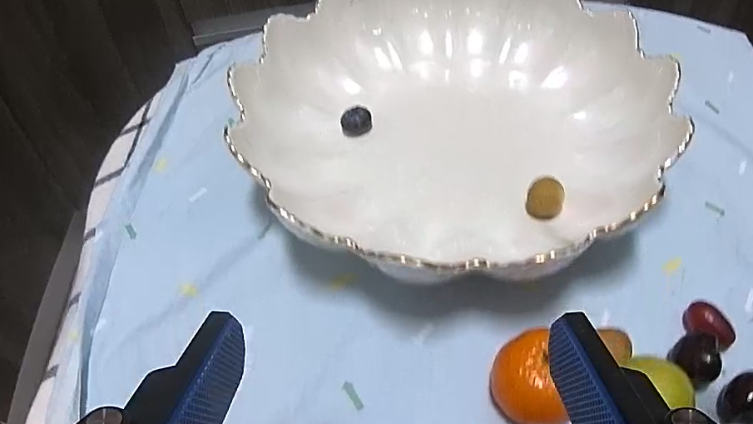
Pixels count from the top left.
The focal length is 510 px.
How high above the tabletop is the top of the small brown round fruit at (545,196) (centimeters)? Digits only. 2.3
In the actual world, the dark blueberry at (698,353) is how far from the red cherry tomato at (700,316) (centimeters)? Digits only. 2.9
